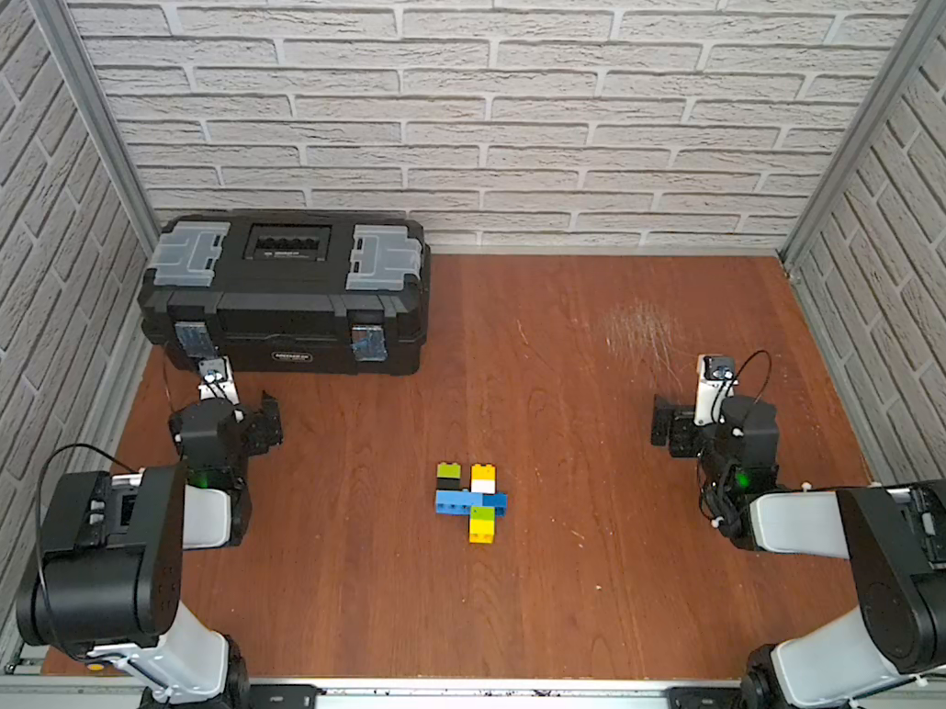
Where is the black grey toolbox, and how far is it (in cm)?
(222, 292), 92.1 cm
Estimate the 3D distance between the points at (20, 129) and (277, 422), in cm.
50.4
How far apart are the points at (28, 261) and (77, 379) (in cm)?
22.2
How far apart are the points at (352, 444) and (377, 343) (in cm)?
15.7
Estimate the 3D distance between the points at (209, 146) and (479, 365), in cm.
57.8
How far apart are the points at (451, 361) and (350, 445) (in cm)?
21.7
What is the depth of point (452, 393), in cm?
104.4
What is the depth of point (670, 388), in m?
1.046
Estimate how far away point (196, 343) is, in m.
0.962
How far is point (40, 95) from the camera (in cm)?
90.6
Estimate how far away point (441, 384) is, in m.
1.049
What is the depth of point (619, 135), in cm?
108.9
